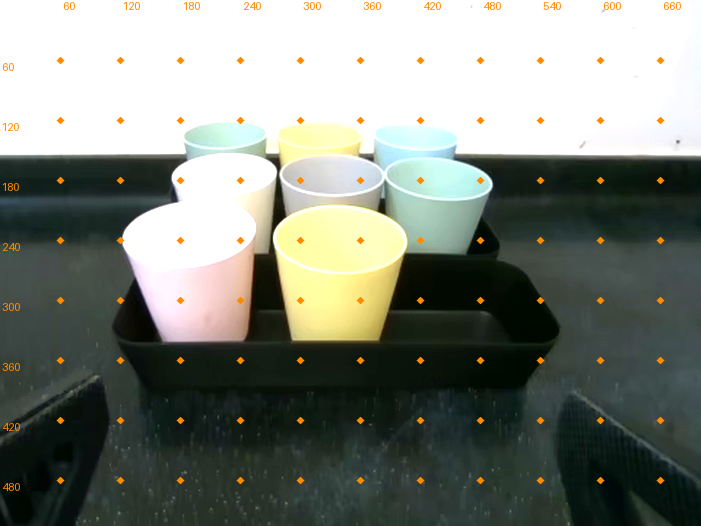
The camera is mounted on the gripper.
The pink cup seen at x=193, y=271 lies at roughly 0.238 metres from the camera.
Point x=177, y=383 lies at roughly 0.274 metres from the camera.
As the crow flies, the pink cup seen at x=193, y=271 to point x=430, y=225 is 0.169 metres.
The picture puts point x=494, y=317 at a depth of 0.354 metres.
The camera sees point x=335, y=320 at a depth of 0.260 metres.
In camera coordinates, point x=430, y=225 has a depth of 0.334 metres.
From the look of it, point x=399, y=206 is 0.334 metres from the camera.
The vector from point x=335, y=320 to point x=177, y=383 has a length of 0.104 metres.
